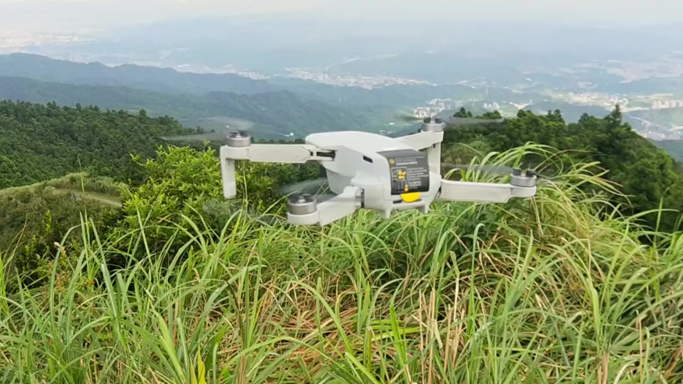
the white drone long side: 198 mm
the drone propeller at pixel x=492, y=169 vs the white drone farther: the drone propeller
